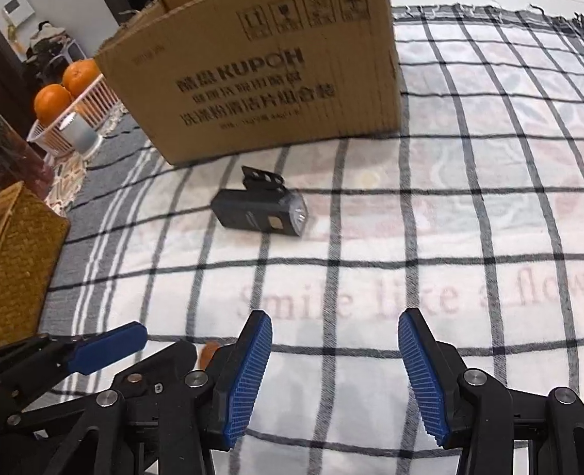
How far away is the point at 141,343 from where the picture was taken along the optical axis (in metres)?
0.174

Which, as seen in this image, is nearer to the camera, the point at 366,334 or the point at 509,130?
the point at 366,334

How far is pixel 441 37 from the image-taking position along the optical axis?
0.999 feet

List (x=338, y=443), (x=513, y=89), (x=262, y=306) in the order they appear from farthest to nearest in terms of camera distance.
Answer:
(x=513, y=89) → (x=262, y=306) → (x=338, y=443)

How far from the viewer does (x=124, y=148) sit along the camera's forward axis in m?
0.383

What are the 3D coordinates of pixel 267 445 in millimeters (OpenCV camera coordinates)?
(-19, 125, 163)

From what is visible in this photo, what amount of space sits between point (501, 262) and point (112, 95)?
608 millimetres

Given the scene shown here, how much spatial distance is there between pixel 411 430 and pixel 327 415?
0.160 ft

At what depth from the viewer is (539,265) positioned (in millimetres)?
158

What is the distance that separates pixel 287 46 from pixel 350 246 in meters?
0.142

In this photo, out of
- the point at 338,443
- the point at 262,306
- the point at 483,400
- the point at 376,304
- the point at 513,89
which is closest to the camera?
the point at 483,400

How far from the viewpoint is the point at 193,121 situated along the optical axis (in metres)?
0.252

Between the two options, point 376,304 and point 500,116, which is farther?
point 500,116

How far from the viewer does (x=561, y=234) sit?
0.160 metres

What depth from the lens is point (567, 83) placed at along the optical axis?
216mm

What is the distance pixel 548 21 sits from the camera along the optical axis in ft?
0.923

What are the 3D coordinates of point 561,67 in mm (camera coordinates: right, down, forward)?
(306, -203, 230)

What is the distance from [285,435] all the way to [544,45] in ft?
1.635

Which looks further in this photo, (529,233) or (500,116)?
(500,116)

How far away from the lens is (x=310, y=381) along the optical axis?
17.6 cm

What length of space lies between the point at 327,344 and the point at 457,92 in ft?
0.827

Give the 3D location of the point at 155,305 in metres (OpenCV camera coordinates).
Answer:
(-0.112, 0.055, 0.239)

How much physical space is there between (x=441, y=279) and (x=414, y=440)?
99mm
